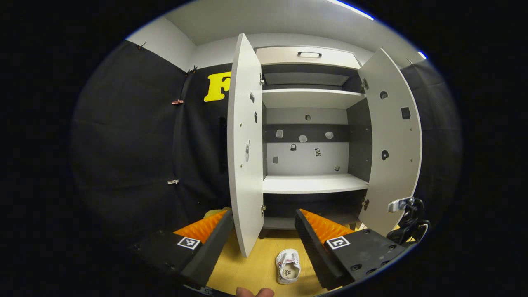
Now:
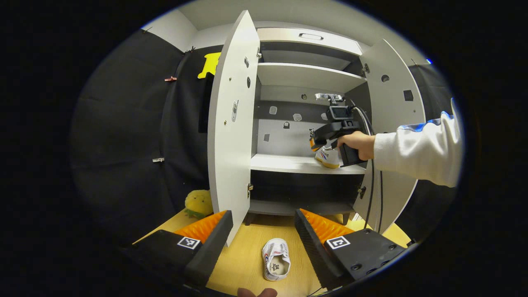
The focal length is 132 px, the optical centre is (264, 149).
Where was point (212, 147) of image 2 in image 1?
[233, 186]
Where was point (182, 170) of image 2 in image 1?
[196, 190]
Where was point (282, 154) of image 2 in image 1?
[291, 174]
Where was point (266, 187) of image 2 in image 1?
[278, 205]
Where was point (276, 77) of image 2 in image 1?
[280, 100]
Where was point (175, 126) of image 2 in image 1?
[187, 149]
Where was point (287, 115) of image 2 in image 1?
[293, 137]
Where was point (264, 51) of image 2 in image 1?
[266, 74]
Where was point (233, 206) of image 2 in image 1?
[250, 224]
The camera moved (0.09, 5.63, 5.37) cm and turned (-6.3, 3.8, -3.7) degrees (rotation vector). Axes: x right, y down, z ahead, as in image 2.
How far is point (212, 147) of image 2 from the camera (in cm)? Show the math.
In image 1: (233, 186)
Lens distortion: too large to triangulate
Depth ≈ 20.2 cm
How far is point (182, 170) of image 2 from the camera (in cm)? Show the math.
In image 1: (196, 190)
Lens distortion: too large to triangulate
Depth ≈ 85.1 cm
